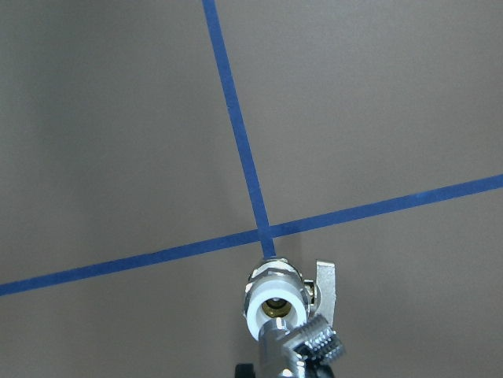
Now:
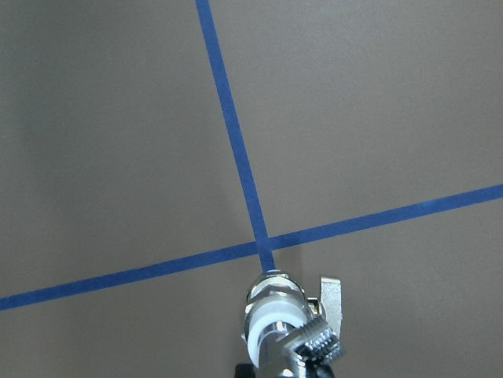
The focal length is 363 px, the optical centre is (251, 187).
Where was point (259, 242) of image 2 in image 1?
[261, 230]
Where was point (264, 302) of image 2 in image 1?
[263, 280]
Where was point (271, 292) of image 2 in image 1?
[270, 272]
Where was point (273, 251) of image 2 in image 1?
[273, 239]
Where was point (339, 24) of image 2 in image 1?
[337, 25]
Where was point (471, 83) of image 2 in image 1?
[464, 80]
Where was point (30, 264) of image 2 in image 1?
[49, 249]
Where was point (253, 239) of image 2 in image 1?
[255, 226]
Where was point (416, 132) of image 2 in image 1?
[410, 127]
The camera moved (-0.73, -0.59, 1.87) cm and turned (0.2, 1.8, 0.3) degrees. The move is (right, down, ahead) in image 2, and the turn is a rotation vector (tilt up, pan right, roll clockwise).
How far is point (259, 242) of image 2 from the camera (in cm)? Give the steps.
In image 1: (261, 230)
Lens distortion: small
Corrected for the turn = (261, 230) rotated by (-0.2, -1.8, -0.3) degrees = (250, 231)
Disparity in y = 231 - 242 = -11 px
Pixels from centre = 231 - 187 = 44 px
Depth = (focal length · move down - pixels from centre · move ahead) / disparity = (363 · (-0.59) - 44 · 1.87) / (-11) = (-214.17 - 82.28) / (-11) = -296.45 / (-11) = 26.9 cm
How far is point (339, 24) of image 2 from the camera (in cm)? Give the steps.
In image 1: (337, 25)
Lens distortion: small
Corrected for the turn = (337, 25) rotated by (-0.2, -1.8, -0.3) degrees = (324, 27)
Disparity in x = 324 - 339 = -15 px
Pixels from centre = 324 - 251 = 73 px
Depth = (focal length · move right - pixels from centre · move ahead) / disparity = (363 · (-0.73) - 73 · 1.87) / (-15) = (-264.99 - 136.51) / (-15) = -401.5 / (-15) = 26.8 cm
